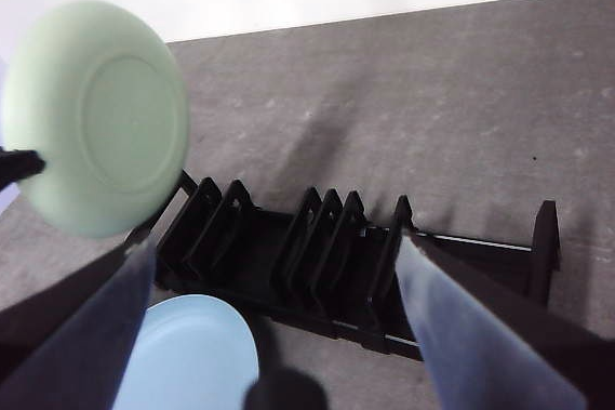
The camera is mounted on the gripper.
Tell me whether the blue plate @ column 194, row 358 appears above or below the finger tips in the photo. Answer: below
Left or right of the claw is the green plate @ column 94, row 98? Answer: left
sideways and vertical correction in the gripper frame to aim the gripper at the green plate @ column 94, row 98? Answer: left: 13.7 centimetres and down: 2.6 centimetres
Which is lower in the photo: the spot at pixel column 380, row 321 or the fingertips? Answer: the spot at pixel column 380, row 321
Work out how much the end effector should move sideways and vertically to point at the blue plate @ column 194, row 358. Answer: left: 8.3 centimetres and down: 30.0 centimetres
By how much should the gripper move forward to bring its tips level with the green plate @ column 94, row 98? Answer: 24.2 centimetres
